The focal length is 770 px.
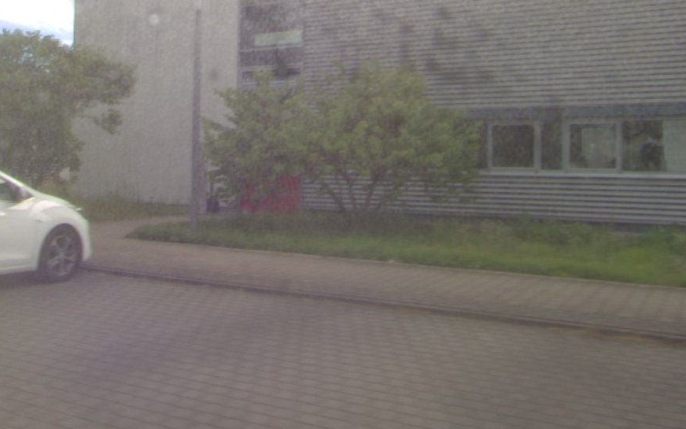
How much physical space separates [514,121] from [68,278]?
11.5 metres

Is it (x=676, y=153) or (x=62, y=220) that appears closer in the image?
(x=62, y=220)

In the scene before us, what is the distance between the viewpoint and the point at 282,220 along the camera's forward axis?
1613 centimetres

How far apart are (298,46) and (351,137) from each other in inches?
308

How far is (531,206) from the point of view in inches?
682

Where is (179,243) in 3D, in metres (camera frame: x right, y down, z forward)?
(-2.62, 0.45, 12.22)

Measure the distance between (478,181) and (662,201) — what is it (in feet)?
11.6

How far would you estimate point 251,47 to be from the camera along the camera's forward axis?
20838 millimetres

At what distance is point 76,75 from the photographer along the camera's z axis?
14519mm

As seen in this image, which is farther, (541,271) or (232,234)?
(232,234)

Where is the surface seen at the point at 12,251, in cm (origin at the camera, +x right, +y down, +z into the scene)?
(-351, 40, 784)

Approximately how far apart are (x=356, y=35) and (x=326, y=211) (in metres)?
4.78

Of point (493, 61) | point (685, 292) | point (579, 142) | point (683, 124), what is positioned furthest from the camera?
point (579, 142)

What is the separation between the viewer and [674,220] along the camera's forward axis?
16.2m

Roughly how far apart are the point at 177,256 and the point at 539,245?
5.60 meters

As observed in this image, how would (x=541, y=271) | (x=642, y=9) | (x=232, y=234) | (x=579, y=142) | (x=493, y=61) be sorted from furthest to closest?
(x=579, y=142)
(x=493, y=61)
(x=642, y=9)
(x=232, y=234)
(x=541, y=271)

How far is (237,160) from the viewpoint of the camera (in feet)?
41.6

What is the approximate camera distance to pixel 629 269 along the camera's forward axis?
396 inches

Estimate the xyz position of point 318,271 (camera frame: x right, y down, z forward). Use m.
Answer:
(-0.33, 0.67, 9.68)

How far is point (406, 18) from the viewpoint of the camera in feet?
59.8

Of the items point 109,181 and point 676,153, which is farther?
point 109,181

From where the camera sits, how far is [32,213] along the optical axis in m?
8.11

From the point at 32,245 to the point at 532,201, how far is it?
1178cm
